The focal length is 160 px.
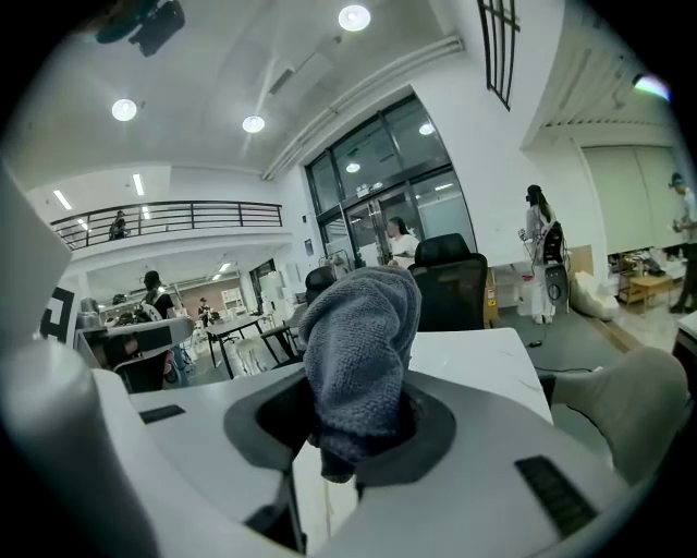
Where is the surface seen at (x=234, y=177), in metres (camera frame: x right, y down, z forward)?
(-3.168, -3.056, 3.754)

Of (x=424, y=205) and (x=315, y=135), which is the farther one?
(x=315, y=135)

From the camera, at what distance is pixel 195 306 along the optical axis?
177.68 inches

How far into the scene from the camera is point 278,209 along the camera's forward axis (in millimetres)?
4791

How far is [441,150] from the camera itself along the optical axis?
2350mm

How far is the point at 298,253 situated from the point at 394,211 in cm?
290.7

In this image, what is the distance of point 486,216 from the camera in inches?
79.75

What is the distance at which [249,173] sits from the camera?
4.118 metres

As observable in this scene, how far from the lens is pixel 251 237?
3.906 metres

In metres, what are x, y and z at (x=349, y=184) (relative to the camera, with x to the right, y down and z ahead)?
(0.113, -2.426, 3.720)

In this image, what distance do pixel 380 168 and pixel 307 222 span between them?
7.533ft

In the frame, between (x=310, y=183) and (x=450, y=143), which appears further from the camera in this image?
(x=310, y=183)

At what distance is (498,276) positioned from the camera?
1938mm

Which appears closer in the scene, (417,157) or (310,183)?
(417,157)

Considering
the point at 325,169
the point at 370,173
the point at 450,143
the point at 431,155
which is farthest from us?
the point at 325,169

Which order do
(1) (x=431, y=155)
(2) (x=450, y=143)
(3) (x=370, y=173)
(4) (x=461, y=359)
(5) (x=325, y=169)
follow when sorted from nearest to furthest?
(4) (x=461, y=359) → (2) (x=450, y=143) → (1) (x=431, y=155) → (3) (x=370, y=173) → (5) (x=325, y=169)

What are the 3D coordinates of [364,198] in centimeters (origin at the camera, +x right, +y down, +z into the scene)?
(44.5, -188.5, 345.1)

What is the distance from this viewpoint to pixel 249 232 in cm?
382.3

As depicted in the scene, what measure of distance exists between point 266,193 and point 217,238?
2217 mm

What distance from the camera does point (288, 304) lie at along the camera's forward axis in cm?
470.6

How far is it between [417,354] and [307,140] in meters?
5.179

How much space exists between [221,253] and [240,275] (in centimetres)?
252.5

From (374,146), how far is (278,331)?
4.178 metres
